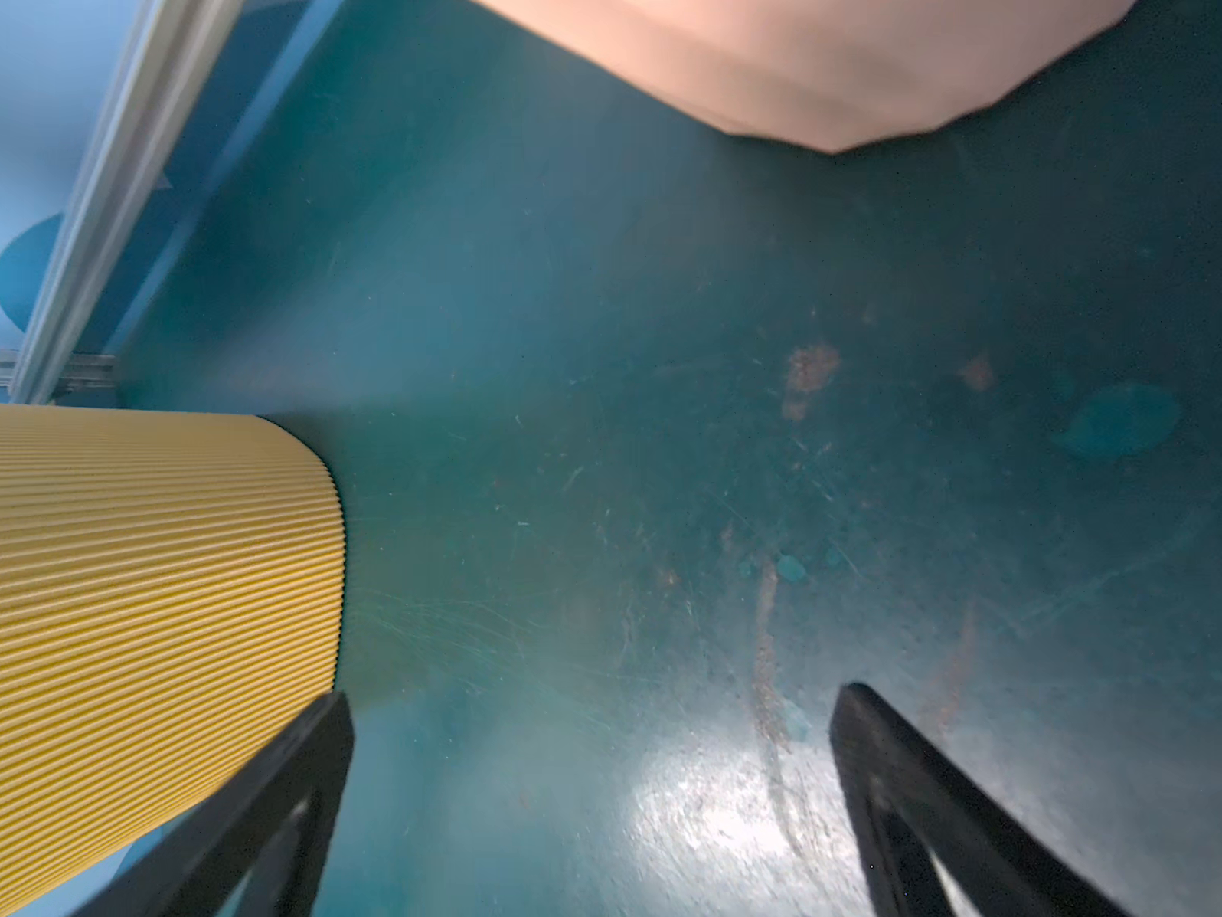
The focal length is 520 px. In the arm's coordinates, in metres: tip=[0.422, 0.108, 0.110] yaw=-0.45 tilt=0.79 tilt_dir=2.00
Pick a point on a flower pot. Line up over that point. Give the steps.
Flower pot: at (832, 63)
Spot straight below the gripper: (755, 583)
Error right in the image ≈ 0.039 m
Error up in the image ≈ 0.109 m
Image right, in the arm's axes = (cos(yaw), sin(yaw)) = (cos(-0.45), sin(-0.45)) = (0.900, -0.435)
Image up, in the arm's axes = (-sin(yaw), cos(yaw)) = (0.435, 0.900)
Move = error right · image right + error up · image up = 0.039 · (0.900, -0.435) + 0.109 · (0.435, 0.900) = (0.083, 0.081) m
New position = tip + move = (0.422, 0.108) + (0.083, 0.081) = (0.505, 0.189) m
Distance to move = √(0.083² + 0.081²) = 0.116 m
Already lined up (within 0.02 m)? 0.116 ≥ 0.02, so no
